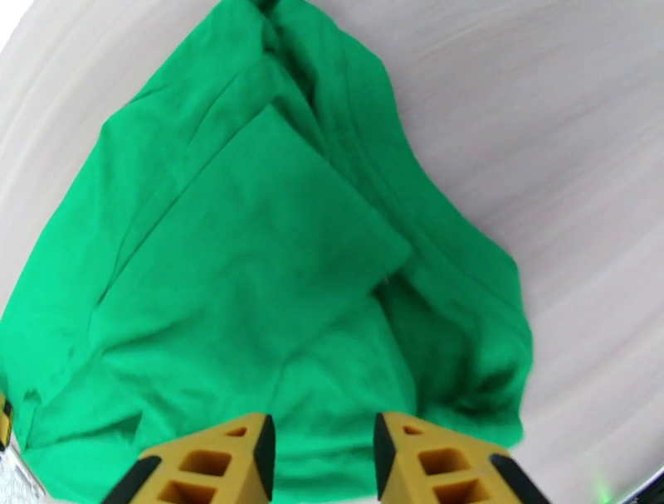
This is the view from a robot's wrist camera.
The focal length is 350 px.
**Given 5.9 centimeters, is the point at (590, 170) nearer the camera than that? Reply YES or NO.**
NO

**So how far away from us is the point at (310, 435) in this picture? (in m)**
0.155 meters

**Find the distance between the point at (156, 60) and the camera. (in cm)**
15.4 centimeters

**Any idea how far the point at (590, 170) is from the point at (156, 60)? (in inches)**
9.0 inches

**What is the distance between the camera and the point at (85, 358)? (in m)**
0.188 meters

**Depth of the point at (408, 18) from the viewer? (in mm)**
125 millimeters

